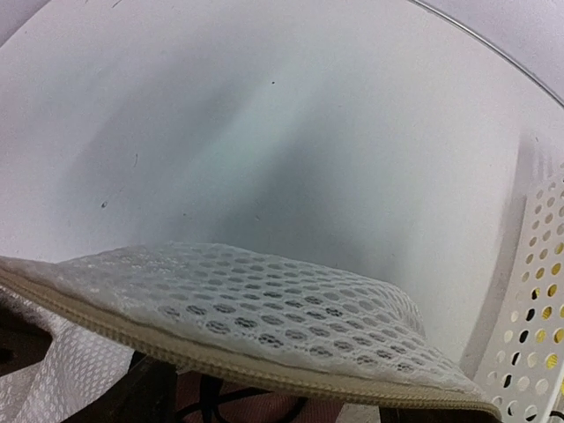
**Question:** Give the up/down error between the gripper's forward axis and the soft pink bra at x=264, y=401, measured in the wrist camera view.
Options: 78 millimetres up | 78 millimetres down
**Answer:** 78 millimetres down

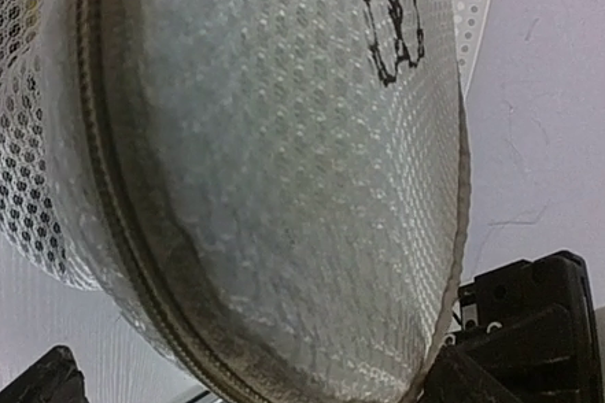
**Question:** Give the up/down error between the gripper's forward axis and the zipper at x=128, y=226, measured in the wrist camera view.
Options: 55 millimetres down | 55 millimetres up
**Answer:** 55 millimetres up

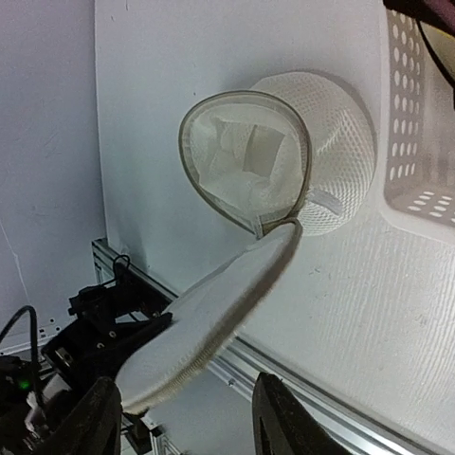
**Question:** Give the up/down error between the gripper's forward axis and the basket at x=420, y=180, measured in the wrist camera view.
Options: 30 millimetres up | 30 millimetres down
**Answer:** 30 millimetres up

